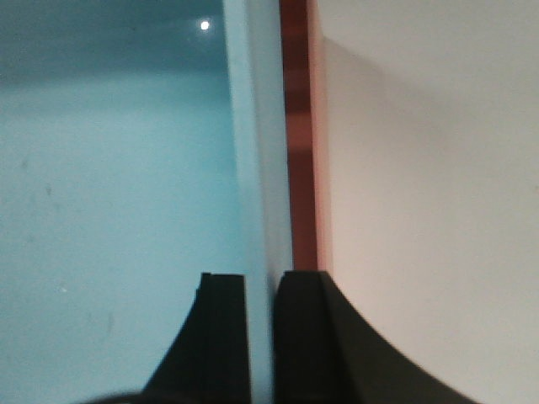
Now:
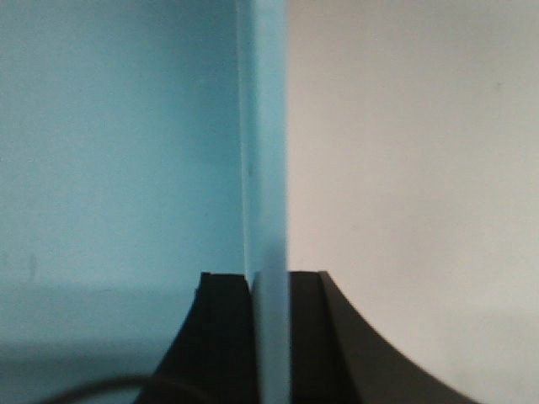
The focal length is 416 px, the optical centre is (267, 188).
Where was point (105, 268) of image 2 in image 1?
hidden
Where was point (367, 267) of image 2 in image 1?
[450, 340]
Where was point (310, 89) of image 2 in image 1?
[393, 192]
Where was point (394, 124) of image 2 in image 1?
[460, 217]
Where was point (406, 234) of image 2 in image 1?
[482, 311]
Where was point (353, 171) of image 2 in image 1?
[430, 254]
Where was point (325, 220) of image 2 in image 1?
[409, 294]
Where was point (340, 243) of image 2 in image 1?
[424, 316]
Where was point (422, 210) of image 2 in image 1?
[494, 290]
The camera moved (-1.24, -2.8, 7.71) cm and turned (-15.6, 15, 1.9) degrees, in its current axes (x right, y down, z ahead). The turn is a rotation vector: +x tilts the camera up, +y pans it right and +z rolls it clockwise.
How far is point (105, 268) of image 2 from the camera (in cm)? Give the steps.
Match in image 1: hidden, so can't triangulate
Estimated depth ≈ 18.8 cm
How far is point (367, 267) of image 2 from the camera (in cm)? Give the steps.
Match in image 1: (450, 340)
Lens distortion: small
With the camera's turn undone = (450, 340) rotated by (15.6, -15, -1.9) degrees = (327, 210)
Disparity in y = 210 - 267 = -57 px
Pixels from centre = 210 - 188 = 22 px
Depth = (focal length * move down - pixels from centre * move ahead) / disparity = (416 * (-2.8) - 22 * 7.71) / (-57) = (-1164.8 - 169.62) / (-57) = -1334.42 / (-57) = 23.4 cm
